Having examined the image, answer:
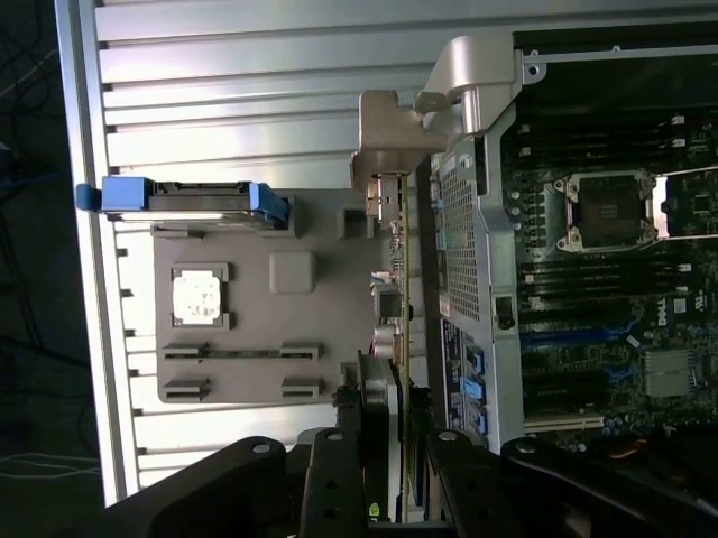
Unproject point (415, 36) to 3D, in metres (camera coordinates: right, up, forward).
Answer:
(0.056, 0.229, 0.422)

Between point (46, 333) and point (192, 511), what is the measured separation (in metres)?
1.447

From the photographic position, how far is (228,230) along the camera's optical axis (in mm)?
394

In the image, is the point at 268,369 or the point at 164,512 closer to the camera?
the point at 164,512

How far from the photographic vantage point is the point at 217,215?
11.02 inches

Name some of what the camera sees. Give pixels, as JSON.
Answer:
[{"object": "gpu", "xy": [398, 281]}]

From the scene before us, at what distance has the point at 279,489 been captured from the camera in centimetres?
9.8

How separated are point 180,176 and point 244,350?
0.593 feet

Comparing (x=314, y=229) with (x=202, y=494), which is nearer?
(x=202, y=494)

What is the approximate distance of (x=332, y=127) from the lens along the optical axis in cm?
42.7

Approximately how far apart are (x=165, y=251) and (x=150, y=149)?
102 mm

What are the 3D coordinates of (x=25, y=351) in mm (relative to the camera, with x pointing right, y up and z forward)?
(-950, -220, 1247)

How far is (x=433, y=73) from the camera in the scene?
305 mm

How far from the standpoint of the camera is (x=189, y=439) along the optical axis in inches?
17.42

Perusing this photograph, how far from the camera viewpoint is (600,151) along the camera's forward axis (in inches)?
16.17

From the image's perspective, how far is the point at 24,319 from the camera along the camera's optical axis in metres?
1.243

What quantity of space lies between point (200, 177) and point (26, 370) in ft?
3.943
